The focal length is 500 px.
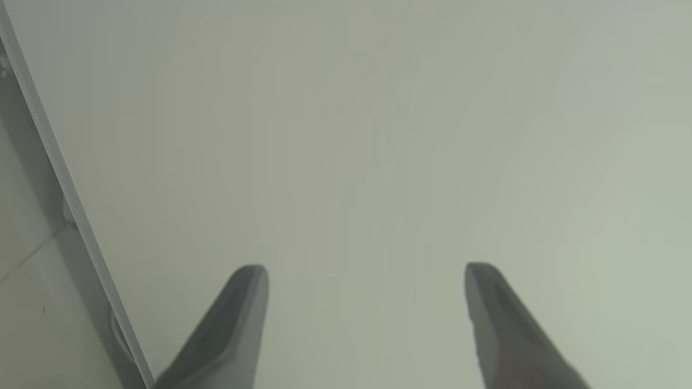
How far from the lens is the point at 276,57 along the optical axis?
2.062 feet

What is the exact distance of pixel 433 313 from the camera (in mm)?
795

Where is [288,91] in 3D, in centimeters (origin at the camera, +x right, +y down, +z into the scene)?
(-7.2, -12.9, 64.7)

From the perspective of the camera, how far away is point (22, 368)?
2.329 feet

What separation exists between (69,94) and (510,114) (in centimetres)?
56.8

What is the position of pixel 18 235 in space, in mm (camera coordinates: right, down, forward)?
(-448, 57, 690)

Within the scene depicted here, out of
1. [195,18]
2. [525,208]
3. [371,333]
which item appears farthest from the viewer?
[371,333]

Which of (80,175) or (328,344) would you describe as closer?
(80,175)

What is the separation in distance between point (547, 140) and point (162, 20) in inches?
19.95

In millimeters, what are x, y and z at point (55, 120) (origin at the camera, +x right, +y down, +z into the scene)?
(-379, -96, 671)

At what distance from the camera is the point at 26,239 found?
698 mm

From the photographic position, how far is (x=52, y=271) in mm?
732

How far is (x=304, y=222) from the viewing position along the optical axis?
0.727 m

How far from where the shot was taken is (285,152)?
0.682m

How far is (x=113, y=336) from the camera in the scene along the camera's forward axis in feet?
2.717

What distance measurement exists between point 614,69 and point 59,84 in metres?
0.680

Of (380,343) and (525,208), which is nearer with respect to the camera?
(525,208)

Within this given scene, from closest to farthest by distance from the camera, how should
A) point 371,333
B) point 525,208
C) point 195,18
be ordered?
1. point 195,18
2. point 525,208
3. point 371,333

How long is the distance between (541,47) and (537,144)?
13.6 cm

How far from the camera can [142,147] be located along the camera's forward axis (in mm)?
684

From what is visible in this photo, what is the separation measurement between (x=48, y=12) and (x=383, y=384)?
745 mm

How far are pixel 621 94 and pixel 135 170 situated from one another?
24.96 inches
